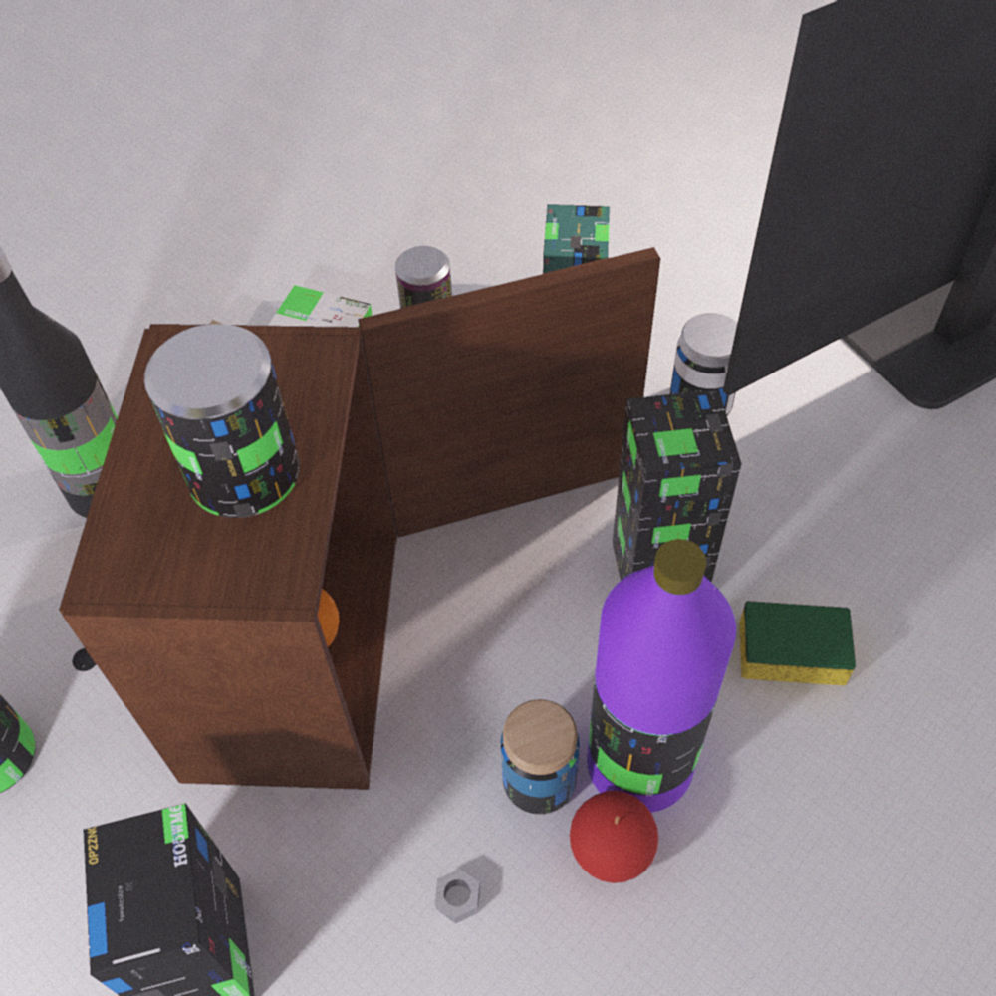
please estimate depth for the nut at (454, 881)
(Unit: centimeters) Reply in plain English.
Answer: The nut at (454, 881) lies at roughly 86.3 cm from the camera.
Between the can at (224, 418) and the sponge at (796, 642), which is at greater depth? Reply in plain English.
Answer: Comparing the can at (224, 418) with the sponge at (796, 642), the object at greater depth is the sponge.
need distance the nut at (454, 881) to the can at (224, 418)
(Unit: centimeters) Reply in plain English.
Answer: In the real scene, the nut at (454, 881) and the can at (224, 418) are separated by 41.9 cm, point to point.
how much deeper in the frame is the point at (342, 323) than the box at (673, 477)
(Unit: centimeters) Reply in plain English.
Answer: Along the optical axis, the point at (342, 323) is offset behind the box at (673, 477) by 33.9 cm.
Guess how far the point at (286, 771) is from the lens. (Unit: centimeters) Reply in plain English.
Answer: Measured from the camera, the point at (286, 771) is 89.2 cm away.
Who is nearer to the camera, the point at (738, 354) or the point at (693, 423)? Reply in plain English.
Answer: Of the two, the point at (738, 354) and the point at (693, 423), the one nearest the camera is the point at (693, 423).
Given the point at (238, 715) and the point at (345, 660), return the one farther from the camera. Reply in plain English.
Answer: Comparing how far the point at (238, 715) and the point at (345, 660) are from the camera, the farther is the point at (345, 660).
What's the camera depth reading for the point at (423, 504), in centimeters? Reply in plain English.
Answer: The distance between the lens and the point at (423, 504) is 102.4 cm.
